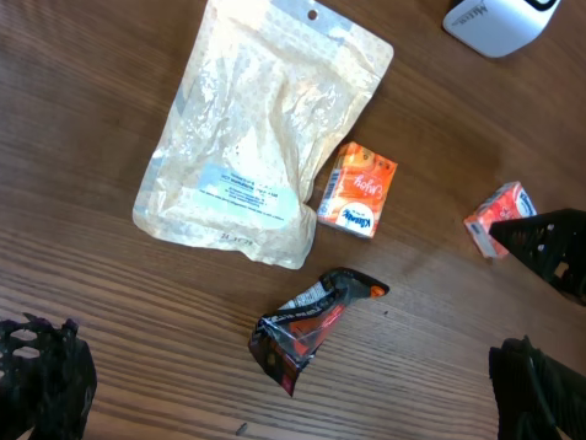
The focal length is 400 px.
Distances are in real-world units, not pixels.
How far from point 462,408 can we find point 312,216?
0.978 ft

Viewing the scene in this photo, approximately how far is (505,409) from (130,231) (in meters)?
0.285

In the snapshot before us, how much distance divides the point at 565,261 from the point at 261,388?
29.4cm

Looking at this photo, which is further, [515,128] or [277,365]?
[515,128]

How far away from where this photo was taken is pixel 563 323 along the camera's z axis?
0.506 m

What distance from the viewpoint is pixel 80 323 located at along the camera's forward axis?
30.3 cm

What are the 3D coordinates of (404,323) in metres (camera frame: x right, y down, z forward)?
(0.117, 0.108, 0.413)

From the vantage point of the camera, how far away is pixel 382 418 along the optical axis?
1.341 ft

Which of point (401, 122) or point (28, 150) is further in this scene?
point (401, 122)

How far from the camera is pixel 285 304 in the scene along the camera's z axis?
36.1 cm

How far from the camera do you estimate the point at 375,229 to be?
362mm

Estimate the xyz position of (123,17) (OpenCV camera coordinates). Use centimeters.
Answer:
(-12.9, -15.4, 30.4)

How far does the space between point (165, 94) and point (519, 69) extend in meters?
0.397

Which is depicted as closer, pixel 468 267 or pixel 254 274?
pixel 254 274

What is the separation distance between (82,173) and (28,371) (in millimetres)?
255

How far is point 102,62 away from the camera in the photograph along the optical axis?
30.0cm

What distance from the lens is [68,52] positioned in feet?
0.956

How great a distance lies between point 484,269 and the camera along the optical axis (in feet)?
1.479

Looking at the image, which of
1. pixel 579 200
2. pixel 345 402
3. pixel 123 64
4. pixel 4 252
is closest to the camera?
pixel 4 252

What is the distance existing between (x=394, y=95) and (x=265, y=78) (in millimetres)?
147

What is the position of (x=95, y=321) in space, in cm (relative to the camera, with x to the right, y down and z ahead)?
(-15.2, 7.8, 30.6)

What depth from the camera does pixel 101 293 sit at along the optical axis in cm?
30.7

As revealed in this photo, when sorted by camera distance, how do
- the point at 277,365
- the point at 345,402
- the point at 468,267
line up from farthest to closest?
the point at 468,267
the point at 345,402
the point at 277,365
